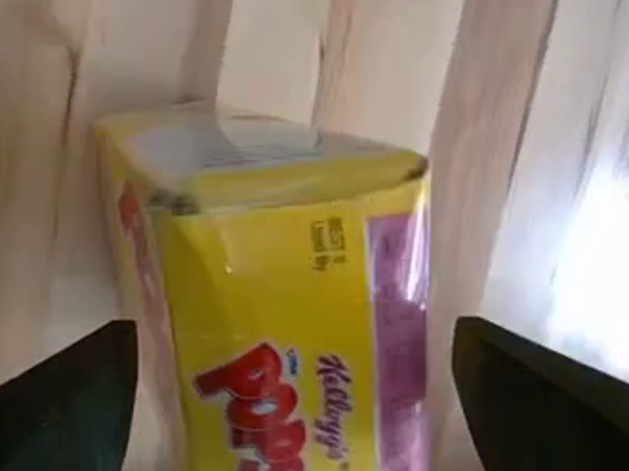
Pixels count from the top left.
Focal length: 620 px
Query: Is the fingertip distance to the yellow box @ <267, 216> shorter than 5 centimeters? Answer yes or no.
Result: Yes.
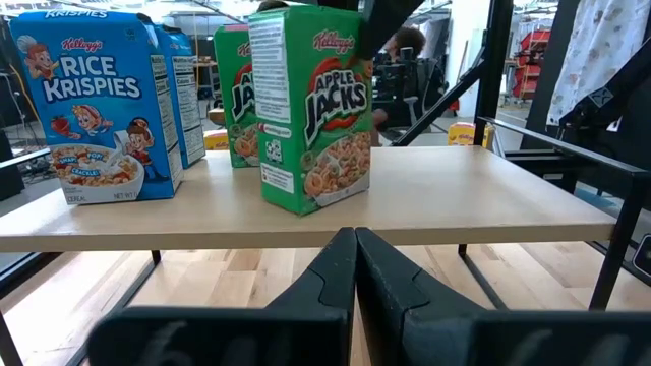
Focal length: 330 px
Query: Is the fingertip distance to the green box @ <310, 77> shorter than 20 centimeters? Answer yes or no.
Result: Yes.
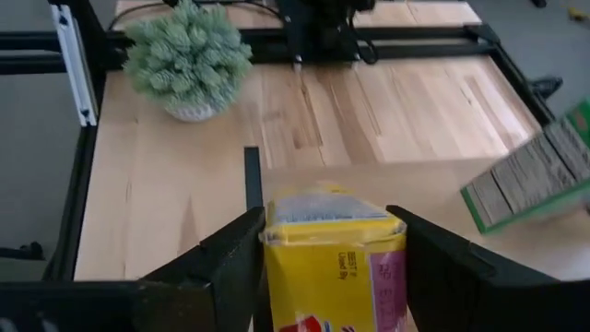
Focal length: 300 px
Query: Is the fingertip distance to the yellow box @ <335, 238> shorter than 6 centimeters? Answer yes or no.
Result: Yes.
